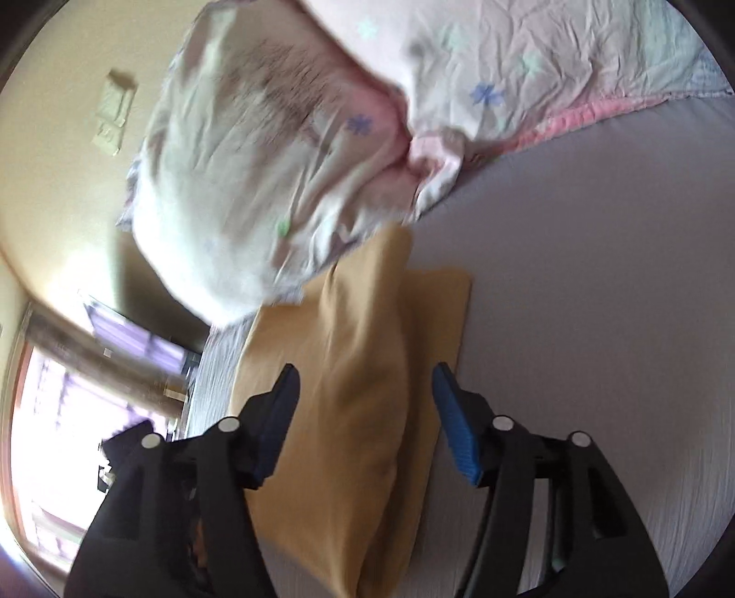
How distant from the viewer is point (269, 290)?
0.366m

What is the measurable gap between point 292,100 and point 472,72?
0.505ft

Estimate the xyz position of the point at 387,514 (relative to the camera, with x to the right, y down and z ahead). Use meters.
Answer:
(0.012, 0.124, 0.132)

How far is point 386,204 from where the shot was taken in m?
0.262

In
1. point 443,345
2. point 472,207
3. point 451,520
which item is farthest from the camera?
point 472,207

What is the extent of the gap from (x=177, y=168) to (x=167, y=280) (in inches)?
10.22

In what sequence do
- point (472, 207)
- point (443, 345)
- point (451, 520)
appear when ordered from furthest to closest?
point (472, 207) > point (443, 345) > point (451, 520)

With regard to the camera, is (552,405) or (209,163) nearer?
(552,405)

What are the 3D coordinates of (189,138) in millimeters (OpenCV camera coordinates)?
(-192, -177, 222)

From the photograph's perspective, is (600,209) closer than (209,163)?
Yes

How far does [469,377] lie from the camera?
15.4 centimetres

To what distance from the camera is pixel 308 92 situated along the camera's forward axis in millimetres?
195

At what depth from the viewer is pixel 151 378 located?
2.388 metres

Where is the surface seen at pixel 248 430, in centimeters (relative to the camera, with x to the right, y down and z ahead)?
(-3.6, 3.9, 7.5)

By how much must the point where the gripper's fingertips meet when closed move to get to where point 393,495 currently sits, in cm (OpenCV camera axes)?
(1.5, 7.6, 0.8)

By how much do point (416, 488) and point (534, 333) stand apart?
10.9 centimetres

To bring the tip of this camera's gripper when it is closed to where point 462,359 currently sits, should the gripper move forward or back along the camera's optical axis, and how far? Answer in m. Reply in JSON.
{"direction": "forward", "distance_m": 0.033}

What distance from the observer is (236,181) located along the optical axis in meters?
0.259

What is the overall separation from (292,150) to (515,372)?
257 millimetres

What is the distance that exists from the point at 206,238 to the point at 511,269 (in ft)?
1.145

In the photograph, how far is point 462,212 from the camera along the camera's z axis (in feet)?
0.773

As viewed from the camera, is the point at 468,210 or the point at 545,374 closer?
the point at 545,374

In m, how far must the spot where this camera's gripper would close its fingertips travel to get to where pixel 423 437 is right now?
0.056

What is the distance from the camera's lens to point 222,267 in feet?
1.167

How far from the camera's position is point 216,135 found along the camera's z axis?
220mm

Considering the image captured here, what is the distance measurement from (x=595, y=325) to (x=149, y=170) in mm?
474

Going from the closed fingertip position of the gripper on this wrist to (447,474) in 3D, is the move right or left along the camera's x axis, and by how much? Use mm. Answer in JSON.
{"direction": "right", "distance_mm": 42}
